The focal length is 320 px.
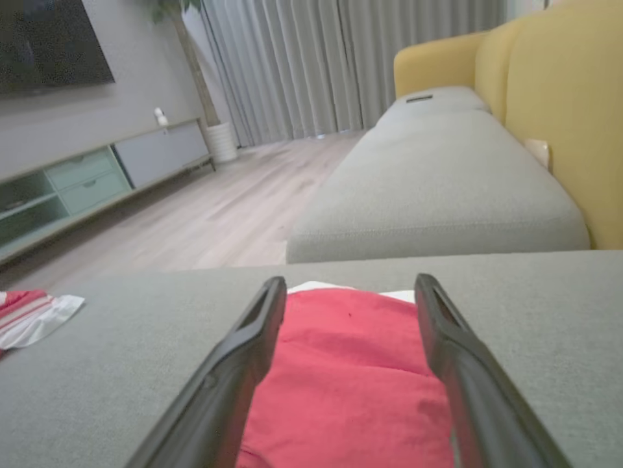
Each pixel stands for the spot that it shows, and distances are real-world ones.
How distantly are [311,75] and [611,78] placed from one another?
11.921 feet

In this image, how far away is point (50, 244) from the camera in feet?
7.498

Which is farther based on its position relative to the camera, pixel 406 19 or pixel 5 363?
pixel 406 19

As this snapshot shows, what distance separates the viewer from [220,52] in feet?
12.977

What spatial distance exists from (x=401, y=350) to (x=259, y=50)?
165.97 inches

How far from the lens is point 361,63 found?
3502 mm

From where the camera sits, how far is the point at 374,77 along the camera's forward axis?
11.550 ft

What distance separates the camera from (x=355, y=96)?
366.9 cm

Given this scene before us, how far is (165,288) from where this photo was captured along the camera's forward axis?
0.488 meters

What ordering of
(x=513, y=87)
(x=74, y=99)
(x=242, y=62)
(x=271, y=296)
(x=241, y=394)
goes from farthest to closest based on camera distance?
1. (x=242, y=62)
2. (x=74, y=99)
3. (x=513, y=87)
4. (x=271, y=296)
5. (x=241, y=394)

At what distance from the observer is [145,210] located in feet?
8.321

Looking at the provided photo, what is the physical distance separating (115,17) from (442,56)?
2670 millimetres

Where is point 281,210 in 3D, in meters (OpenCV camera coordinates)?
(-0.168, -0.129, 1.868)

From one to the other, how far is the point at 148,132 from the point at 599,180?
2.802 m

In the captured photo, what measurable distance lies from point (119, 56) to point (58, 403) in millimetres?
3319

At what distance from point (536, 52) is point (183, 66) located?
3506 millimetres

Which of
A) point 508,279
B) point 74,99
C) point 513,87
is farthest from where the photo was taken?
point 74,99

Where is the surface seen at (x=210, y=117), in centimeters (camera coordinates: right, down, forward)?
(-105.3, -122.2, 359.2)

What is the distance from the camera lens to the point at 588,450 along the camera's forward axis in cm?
15.6

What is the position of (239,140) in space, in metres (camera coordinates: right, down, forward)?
(-0.919, -1.211, 4.378)

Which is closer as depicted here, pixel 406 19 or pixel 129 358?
pixel 129 358

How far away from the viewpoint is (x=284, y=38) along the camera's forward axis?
3.650m

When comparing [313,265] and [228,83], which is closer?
[313,265]
